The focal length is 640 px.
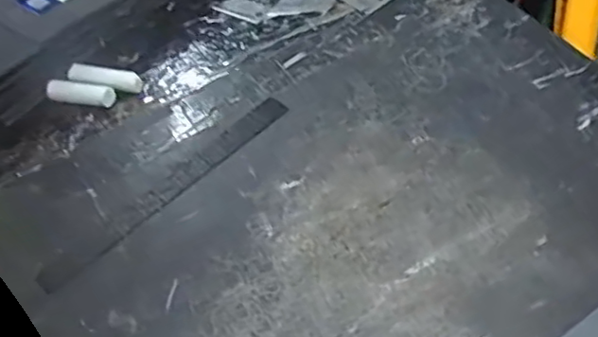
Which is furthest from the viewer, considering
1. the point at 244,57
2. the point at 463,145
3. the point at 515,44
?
the point at 244,57

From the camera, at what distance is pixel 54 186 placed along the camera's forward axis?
0.31 meters

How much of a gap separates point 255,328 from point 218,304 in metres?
0.02

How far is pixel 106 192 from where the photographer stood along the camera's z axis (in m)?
0.31

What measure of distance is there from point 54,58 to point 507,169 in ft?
0.90

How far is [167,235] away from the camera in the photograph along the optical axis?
29.3 cm

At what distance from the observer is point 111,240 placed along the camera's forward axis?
0.29 meters

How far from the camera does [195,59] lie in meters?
0.40

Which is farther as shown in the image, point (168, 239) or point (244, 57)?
point (244, 57)

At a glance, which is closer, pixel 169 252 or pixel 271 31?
pixel 169 252

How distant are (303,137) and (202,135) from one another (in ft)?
0.17

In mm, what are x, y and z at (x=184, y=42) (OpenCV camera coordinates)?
(-74, -82, 416)

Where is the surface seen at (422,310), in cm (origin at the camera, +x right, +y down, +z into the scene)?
(5.0, 5.7, 25.8)

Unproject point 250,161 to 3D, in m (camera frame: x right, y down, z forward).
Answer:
(-0.024, -0.003, 0.315)

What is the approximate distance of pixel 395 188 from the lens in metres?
0.30

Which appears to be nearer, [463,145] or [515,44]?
[463,145]

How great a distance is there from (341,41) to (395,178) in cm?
10.3

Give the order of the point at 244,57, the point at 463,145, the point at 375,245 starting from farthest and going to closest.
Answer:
the point at 244,57 → the point at 463,145 → the point at 375,245

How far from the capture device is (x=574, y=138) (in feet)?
1.01

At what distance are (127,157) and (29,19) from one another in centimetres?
14.6

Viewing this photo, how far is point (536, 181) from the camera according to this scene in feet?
0.95

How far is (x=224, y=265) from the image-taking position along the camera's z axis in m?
0.28
